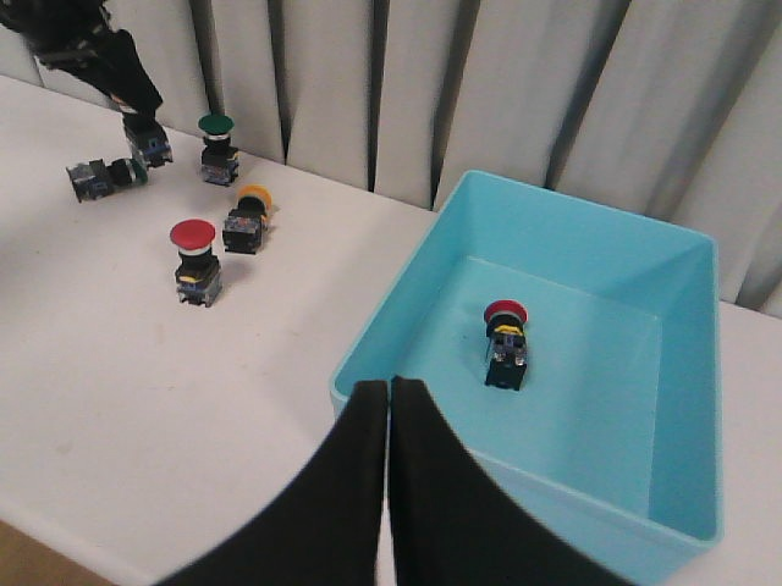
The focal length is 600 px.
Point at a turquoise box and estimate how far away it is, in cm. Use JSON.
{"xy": [604, 444], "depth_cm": 48.2}
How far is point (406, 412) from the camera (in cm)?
9.7
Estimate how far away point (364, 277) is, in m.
0.614
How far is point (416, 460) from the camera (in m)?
0.083
